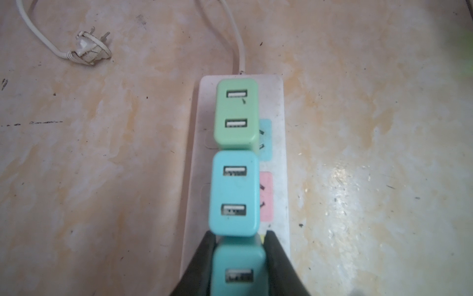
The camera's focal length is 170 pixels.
The mint green plug seen at (237,107) — how long is it, in centimetres? Tell me briefly.
Answer:
4.0 centimeters end to end.
Say how far the white power strip seen at (275,217) is from the teal plug seen at (239,259). Answer in centimetres. Answer in a sentence.
Answer:
It's about 5.6 centimeters.
How far does the camera sit from the teal plug seen at (239,259), in centimetres? Answer in a sentence.
Answer:
It's roughly 7.2 centimeters from the lens.
How wide is the mint green plug seen at (237,107), for grasping purposes, in centimetres? Tell me briefly.
Answer:
The mint green plug seen at (237,107): about 2.4 centimeters.
If I'm looking through this camera, how far away is the mint green plug seen at (237,107), in centimetres? Tell me briefly.
Answer:
9.5 centimeters from the camera.
Camera-to-white power strip range, in centimetres? Tell me briefly.
Answer:
12.2 centimeters, roughly.
